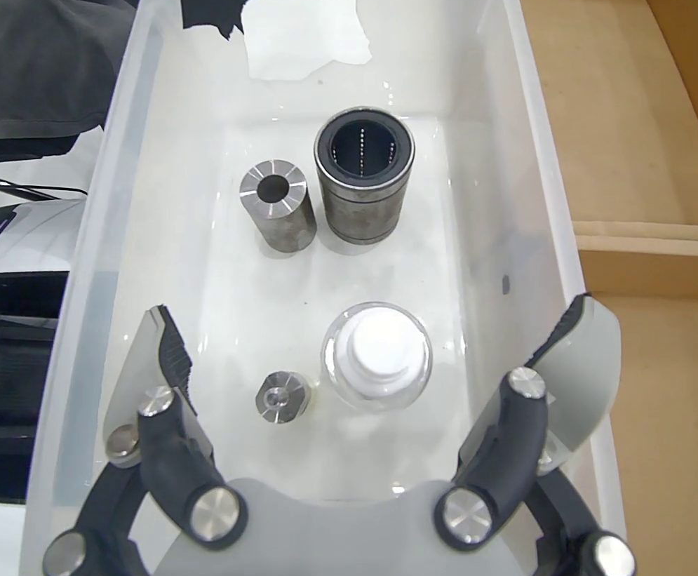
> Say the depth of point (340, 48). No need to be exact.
20cm
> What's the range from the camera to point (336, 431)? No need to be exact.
20cm
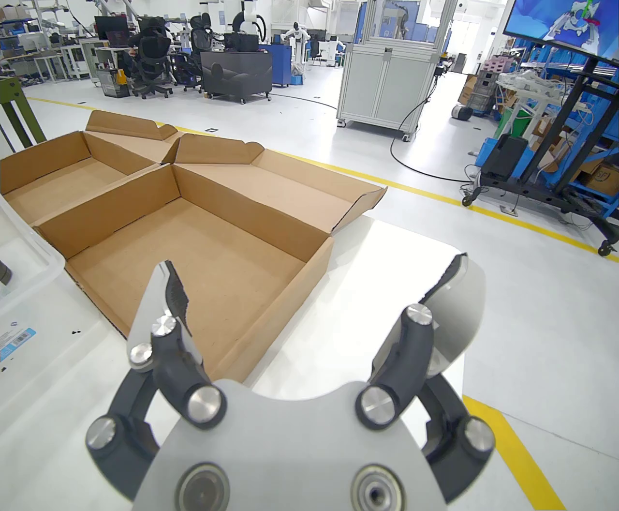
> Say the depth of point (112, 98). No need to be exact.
339cm
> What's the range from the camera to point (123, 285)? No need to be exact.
30cm
